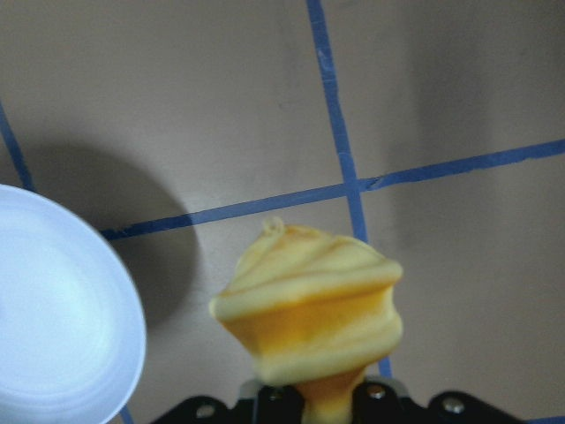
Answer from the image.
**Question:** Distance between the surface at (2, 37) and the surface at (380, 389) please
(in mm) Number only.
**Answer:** 333

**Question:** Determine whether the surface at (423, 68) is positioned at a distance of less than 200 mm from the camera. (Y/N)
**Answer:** N

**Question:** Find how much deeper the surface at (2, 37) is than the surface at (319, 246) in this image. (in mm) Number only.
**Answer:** 164

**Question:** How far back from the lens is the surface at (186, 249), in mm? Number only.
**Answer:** 328

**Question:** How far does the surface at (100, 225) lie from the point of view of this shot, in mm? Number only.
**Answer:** 328

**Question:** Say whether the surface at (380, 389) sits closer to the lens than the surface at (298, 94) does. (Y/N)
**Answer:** Y

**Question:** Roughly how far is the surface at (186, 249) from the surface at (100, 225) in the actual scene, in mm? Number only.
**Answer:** 72

